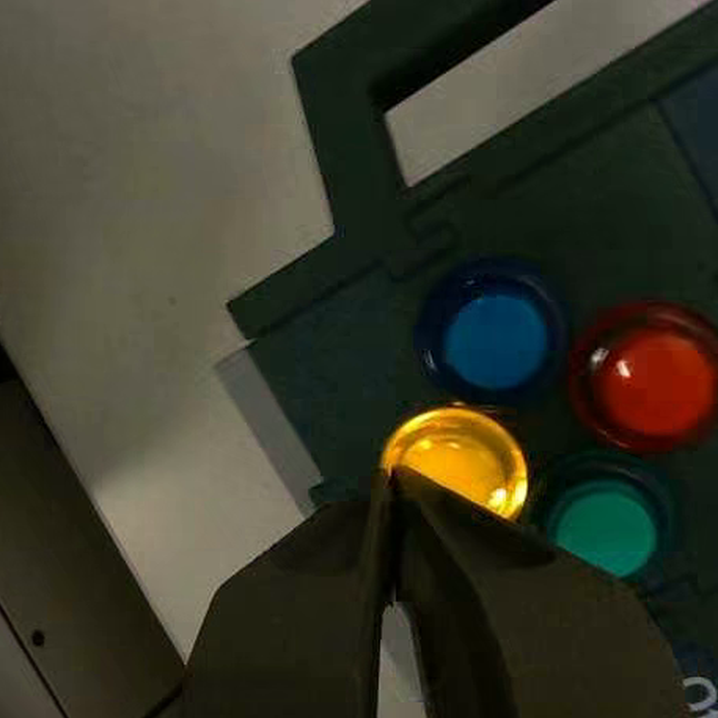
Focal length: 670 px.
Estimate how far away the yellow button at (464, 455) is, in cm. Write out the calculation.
True size ≈ 3.1 cm
Opposite edges: (394, 430), (529, 479)
Size in the image = sqrt((529 - 394)^2 + (479 - 430)^2) = 144 px
Distance = focal length * true size / size in the image = 670 * 3.1 / 144 = 14.4 cm
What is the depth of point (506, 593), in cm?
7.0
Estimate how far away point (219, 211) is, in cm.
23.6
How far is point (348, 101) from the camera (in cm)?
13.9
